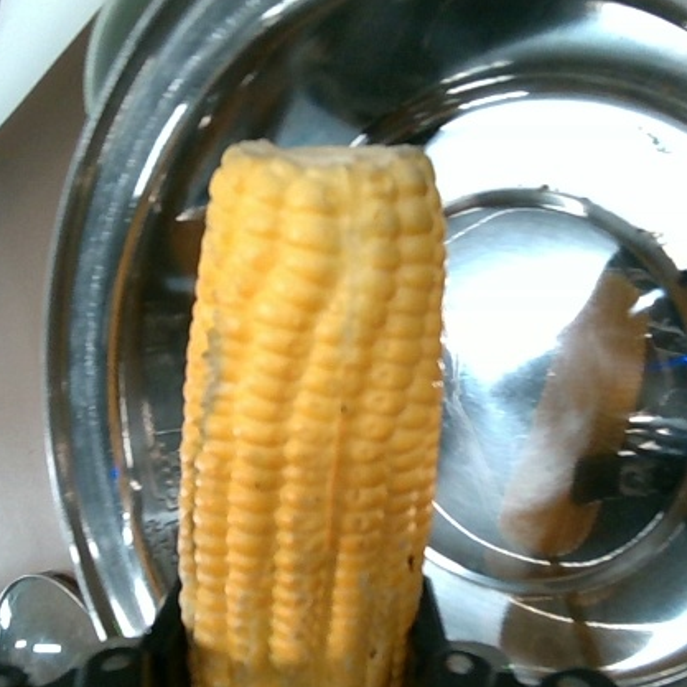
Question: What horizontal-and-vertical displacement aligns the gripper with the corn near (310, 432)?
Answer: 3 mm right, 56 mm up

